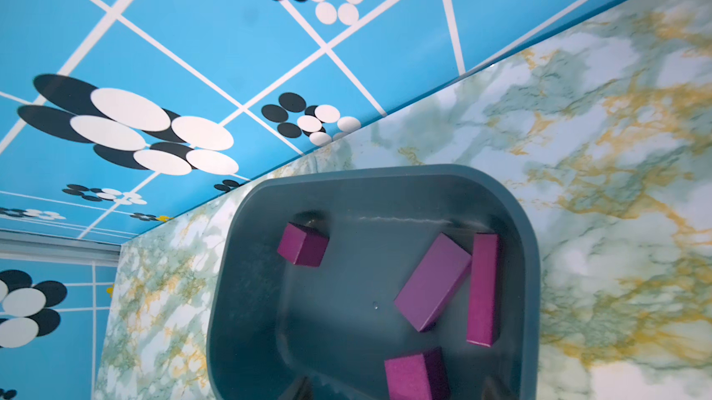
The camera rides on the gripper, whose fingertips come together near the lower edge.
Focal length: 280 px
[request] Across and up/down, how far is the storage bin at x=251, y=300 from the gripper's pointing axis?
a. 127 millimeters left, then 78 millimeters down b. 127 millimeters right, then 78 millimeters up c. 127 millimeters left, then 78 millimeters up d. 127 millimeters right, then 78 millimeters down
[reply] a
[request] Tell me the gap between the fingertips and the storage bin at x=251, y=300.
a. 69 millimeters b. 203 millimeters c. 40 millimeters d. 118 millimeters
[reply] b
